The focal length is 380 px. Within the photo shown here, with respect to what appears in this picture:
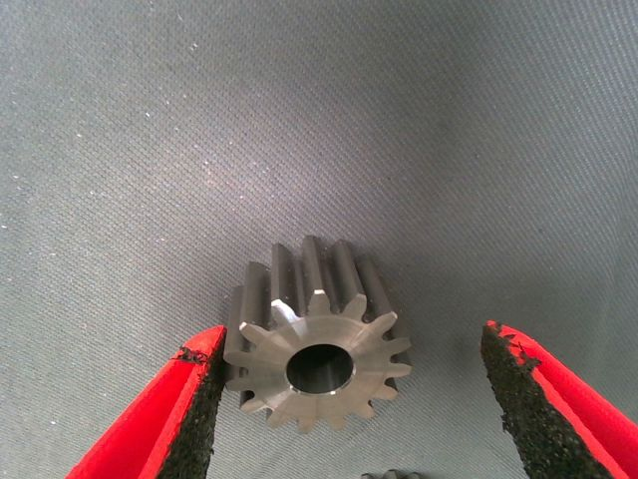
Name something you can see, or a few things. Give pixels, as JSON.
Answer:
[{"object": "smaller gear", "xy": [318, 344]}]

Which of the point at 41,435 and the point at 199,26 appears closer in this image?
the point at 199,26

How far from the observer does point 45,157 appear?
8.2 centimetres

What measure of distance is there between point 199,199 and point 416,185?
0.053 meters

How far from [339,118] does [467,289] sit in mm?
62

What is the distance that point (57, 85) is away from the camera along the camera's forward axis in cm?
7.6

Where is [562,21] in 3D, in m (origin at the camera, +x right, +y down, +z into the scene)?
(0.052, -0.046, 0.082)

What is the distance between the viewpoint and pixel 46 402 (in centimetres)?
11.1

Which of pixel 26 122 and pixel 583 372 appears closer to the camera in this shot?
pixel 26 122

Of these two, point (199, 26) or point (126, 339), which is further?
point (126, 339)

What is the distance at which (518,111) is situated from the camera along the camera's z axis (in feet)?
0.296

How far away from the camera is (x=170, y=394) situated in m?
0.068

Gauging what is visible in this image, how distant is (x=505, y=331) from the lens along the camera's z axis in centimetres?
8.5

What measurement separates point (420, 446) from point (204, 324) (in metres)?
0.096

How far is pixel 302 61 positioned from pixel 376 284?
0.167 ft

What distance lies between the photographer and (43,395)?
0.110 m

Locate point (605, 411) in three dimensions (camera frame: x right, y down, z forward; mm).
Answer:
(47, 29, 63)

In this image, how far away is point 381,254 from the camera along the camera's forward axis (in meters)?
0.103
